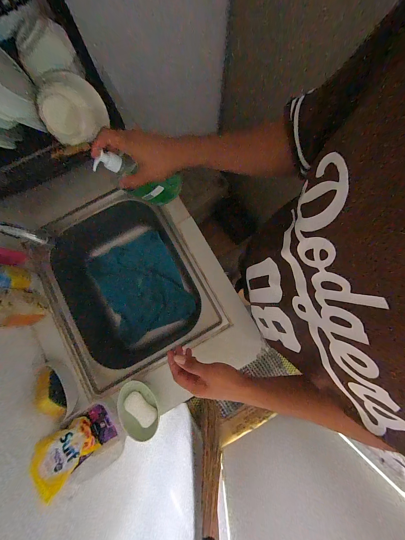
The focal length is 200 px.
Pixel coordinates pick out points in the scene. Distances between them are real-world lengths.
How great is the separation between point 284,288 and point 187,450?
1100mm

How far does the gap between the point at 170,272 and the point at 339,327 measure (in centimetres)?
61.4

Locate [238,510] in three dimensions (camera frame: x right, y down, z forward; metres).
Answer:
(0.149, 0.998, 0.840)

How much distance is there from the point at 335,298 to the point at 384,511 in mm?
1405

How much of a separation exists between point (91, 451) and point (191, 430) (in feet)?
2.594

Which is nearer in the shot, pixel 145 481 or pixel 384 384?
pixel 384 384

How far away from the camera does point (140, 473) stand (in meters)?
0.805

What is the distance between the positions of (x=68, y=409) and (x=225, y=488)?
2.982 ft

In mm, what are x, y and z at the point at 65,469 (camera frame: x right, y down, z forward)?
(-273, 397, 404)

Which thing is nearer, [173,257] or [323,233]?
[323,233]

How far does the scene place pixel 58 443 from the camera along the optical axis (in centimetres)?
41.6

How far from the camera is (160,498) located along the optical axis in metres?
0.750

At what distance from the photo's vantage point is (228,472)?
1027 mm

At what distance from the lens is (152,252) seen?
0.756 m

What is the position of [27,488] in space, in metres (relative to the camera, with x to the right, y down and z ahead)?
(-0.307, 0.383, 0.355)

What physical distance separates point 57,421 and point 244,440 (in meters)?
1.214

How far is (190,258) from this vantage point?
56.8 centimetres

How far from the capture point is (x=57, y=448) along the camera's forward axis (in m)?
0.410

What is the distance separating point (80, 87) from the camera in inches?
16.62

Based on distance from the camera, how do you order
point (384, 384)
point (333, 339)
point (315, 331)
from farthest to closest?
1. point (315, 331)
2. point (333, 339)
3. point (384, 384)

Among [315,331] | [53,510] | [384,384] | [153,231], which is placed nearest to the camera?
[384,384]

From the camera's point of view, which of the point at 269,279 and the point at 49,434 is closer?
the point at 269,279

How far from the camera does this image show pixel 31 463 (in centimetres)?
37.5
